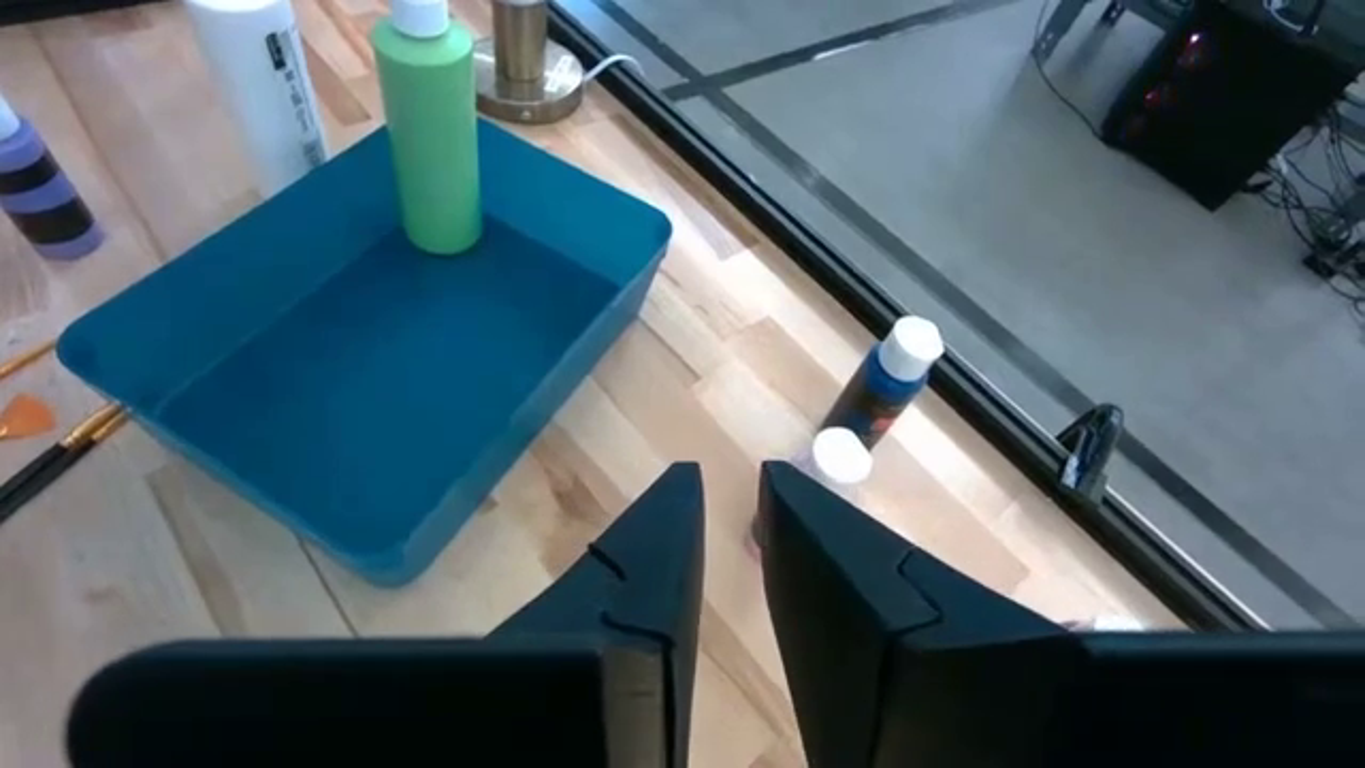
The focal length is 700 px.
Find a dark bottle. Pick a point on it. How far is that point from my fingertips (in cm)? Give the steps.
Where the fingertips would meet: at (746, 497), depth ~ 10.9 cm
Dark bottle: at (888, 380), depth ~ 36.2 cm
Ahead = object depth - fingertip depth = 36.2 - 10.9 = 25.3 cm
Right of the fingertips ~ 9.8 cm
Down from the fingertips ~ -1.7 cm
Straight-line distance = sqrt(ahead**2 + right**2 + down**2) = sqrt(25.3**2 + 9.8**2 + (-1.7)**2) = 27.2 cm
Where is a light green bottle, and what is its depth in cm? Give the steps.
Pixel: (423, 45)
Edges: (389, 129), (476, 125)
Span in the image = sqrt((476 - 389)**2 + (129 - 125)**2) = 87 px
True span ~ 4.7 cm
Depth = focal length * true span / span in the image = 700 * 4.7 / 87 = 37.8 cm
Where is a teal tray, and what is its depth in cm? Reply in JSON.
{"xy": [352, 370], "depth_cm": 39.1}
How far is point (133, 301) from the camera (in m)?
0.318
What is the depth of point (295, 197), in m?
0.374
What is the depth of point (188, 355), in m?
0.359
